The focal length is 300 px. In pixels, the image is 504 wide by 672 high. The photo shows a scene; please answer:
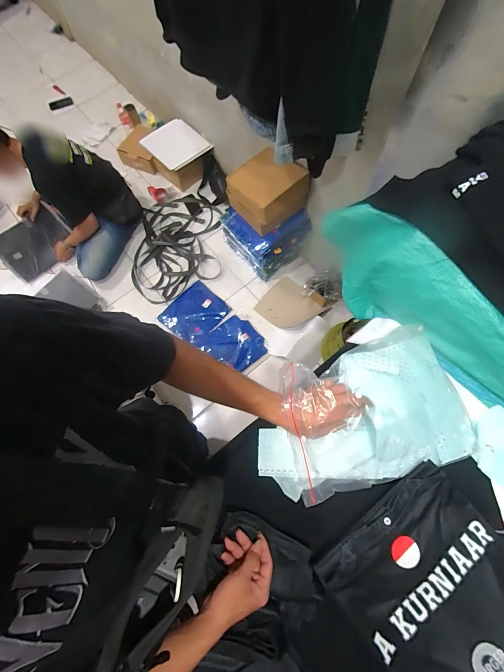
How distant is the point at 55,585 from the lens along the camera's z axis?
8.26 inches

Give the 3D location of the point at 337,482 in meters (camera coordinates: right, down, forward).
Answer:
(0.160, 0.272, 0.557)

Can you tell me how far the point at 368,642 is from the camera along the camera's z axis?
1.581 ft

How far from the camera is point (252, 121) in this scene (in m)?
0.844

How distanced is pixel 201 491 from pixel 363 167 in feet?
3.800

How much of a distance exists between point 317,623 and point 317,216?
4.499 feet

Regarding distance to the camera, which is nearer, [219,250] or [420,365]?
[420,365]

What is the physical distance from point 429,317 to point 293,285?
3.305ft

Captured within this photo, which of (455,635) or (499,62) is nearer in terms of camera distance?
(455,635)

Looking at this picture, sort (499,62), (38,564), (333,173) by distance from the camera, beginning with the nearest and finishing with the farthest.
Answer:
(38,564)
(499,62)
(333,173)

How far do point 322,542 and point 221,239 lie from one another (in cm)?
147.3

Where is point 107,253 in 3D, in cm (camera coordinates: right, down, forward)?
(-76.0, -43.6, 157.9)

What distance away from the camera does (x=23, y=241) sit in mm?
1571

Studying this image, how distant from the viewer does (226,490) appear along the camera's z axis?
23.02 inches

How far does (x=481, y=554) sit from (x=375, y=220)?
0.633m

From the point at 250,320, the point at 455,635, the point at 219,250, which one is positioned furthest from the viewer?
the point at 219,250

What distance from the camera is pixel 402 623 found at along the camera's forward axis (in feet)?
1.596

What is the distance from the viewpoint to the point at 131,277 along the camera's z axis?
1.627m

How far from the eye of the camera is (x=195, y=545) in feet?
1.109

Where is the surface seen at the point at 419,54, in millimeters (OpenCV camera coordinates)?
(407, -682, 726)

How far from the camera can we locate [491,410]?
603mm

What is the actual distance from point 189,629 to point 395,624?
0.333m

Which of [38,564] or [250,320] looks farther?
[250,320]
